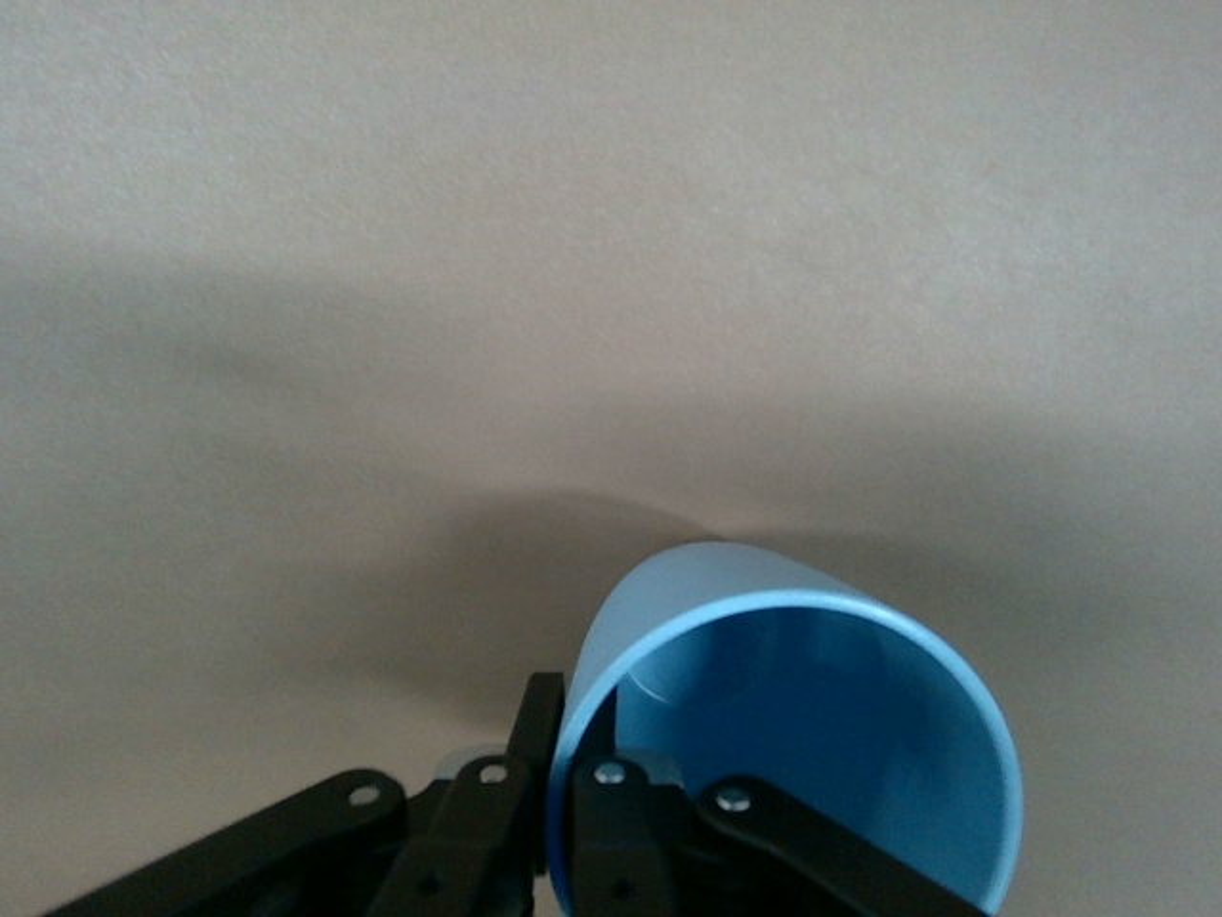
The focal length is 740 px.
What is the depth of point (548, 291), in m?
0.20
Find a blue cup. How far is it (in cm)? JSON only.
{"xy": [753, 667], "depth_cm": 21.7}
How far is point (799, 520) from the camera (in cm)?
21.7
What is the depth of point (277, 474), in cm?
20.1
